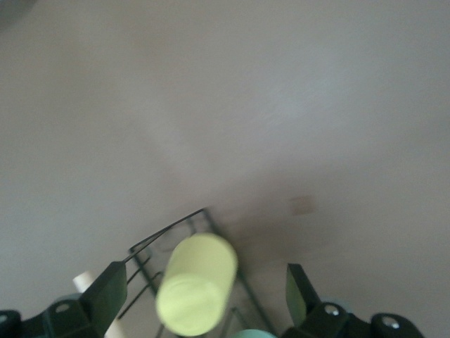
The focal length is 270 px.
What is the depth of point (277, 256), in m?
0.364
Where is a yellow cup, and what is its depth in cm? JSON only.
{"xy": [194, 290], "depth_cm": 23.3}
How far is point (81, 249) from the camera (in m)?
0.417
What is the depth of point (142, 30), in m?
0.370
